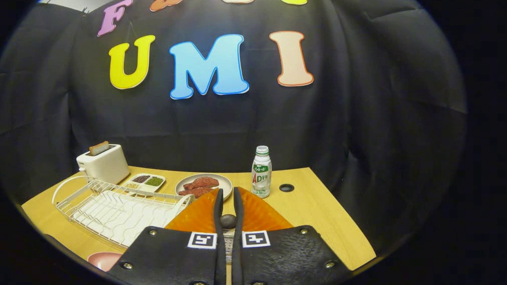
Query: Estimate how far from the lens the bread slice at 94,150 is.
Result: The estimated depth of the bread slice at 94,150 from the camera is 47.3 cm.
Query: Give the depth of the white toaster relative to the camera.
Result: From where the picture was taken, the white toaster is about 50.7 cm away.
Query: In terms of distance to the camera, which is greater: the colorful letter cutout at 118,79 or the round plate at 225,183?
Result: Looking at the colorful letter cutout at 118,79 and the round plate at 225,183, the one further back is the colorful letter cutout.
